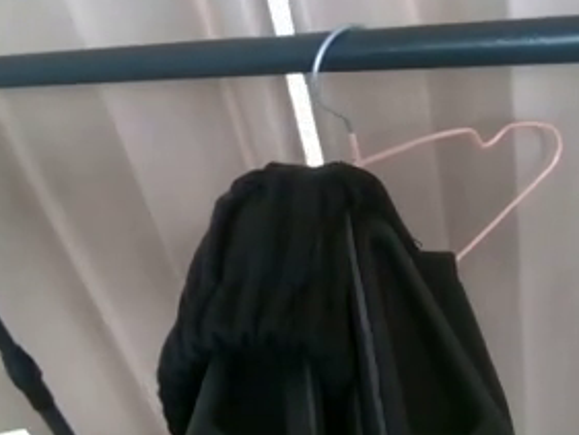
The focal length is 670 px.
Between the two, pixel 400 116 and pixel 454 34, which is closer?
pixel 454 34

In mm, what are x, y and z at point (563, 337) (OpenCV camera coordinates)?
(329, 144, 807)

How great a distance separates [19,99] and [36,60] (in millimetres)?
366

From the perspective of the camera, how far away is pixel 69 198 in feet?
2.906

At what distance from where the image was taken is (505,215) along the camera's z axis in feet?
2.281

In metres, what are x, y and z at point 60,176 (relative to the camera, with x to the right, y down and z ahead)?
(-0.296, -0.053, 0.867)

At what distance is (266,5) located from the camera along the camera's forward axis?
63.0 centimetres

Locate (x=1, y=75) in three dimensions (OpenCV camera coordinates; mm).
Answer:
(-203, -100, 474)

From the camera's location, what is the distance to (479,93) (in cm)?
61.9

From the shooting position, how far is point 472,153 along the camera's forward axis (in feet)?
2.183

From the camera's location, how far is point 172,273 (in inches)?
36.05

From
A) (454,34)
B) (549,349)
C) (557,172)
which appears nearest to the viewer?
(454,34)

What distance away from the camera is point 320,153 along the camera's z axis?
70.6 centimetres

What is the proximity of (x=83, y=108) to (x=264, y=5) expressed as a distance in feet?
0.887

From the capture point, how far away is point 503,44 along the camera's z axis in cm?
34.2

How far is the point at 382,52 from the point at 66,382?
103.5cm

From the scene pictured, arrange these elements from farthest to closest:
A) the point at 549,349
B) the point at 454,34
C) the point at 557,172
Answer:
the point at 549,349 → the point at 557,172 → the point at 454,34

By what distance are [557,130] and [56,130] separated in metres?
0.560

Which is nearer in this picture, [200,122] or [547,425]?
[200,122]

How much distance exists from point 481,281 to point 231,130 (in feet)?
1.076

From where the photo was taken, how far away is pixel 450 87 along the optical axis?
24.68 inches

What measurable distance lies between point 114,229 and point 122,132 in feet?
0.571

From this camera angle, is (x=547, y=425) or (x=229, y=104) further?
(x=547, y=425)
